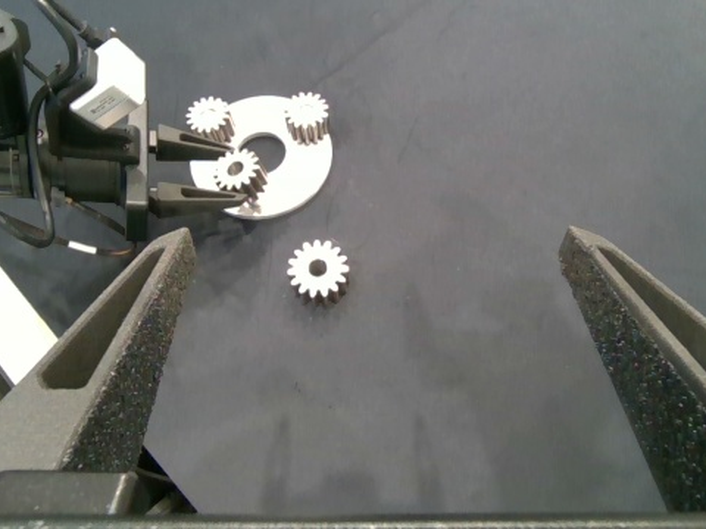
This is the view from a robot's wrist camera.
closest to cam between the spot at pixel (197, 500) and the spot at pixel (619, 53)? spot at pixel (197, 500)
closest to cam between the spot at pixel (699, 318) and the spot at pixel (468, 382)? spot at pixel (699, 318)
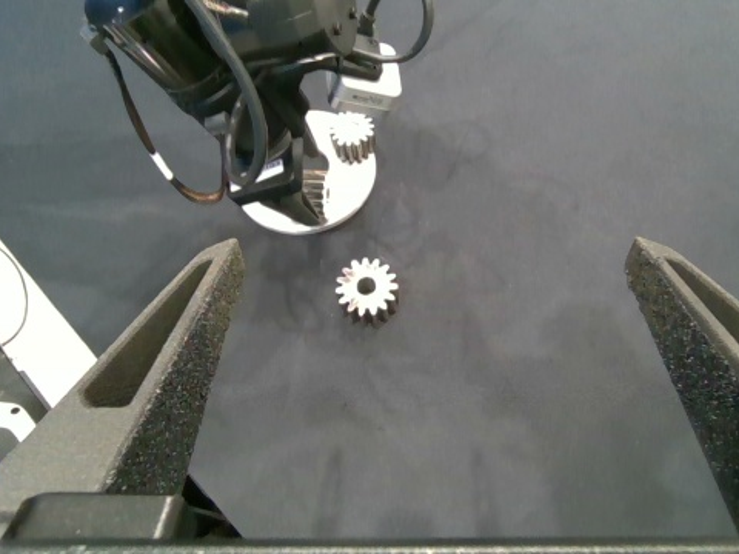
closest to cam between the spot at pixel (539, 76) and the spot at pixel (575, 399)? spot at pixel (575, 399)
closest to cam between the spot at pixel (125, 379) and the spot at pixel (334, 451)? spot at pixel (125, 379)
